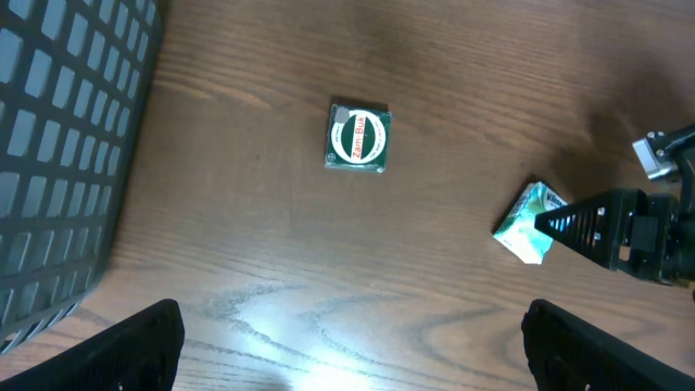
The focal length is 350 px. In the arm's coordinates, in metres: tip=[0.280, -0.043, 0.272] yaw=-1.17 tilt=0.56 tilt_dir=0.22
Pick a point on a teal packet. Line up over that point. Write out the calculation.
Teal packet: pixel (527, 242)
Where the gripper would land: (319, 253)
Gap right in the picture ≈ 0.216 m
Gap up in the picture ≈ 0.013 m
Picture right, in the arm's axes = (cos(yaw), sin(yaw)) = (cos(-1.17), sin(-1.17)) = (0.390, -0.921)
Picture up, in the arm's axes = (-sin(yaw), cos(yaw)) = (0.921, 0.390)
Move = gap right × picture right + gap up × picture up = 0.216 × (0.390, -0.921) + 0.013 × (0.921, 0.390) = (0.096, -0.194) m
Goal = tip + move = (0.280, -0.043) + (0.096, -0.194) = (0.376, -0.237) m
Length of the move = √(0.096² + (-0.194)²) = 0.216 m
Lined up to begin with (within 0.02 m)? 0.216 ≥ 0.02, so no
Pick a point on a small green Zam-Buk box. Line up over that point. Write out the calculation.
Small green Zam-Buk box: pixel (361, 125)
Where the gripper would land: (319, 253)
Gap right in the picture ≈ 0.040 m
Gap up in the picture ≈ 0.132 m
Picture right, in the arm's axes = (cos(yaw), sin(yaw)) = (cos(-1.17), sin(-1.17)) = (0.390, -0.921)
Picture up, in the arm's axes = (-sin(yaw), cos(yaw)) = (0.921, 0.390)
Move = gap right × picture right + gap up × picture up = 0.040 × (0.390, -0.921) + 0.132 × (0.921, 0.390) = (0.137, 0.015) m
Goal = tip + move = (0.280, -0.043) + (0.137, 0.015) = (0.417, -0.028) m
Length of the move = √(0.137² + 0.015²) = 0.138 m
Lined up to begin with (within 0.02 m)? 0.138 ≥ 0.02, so no
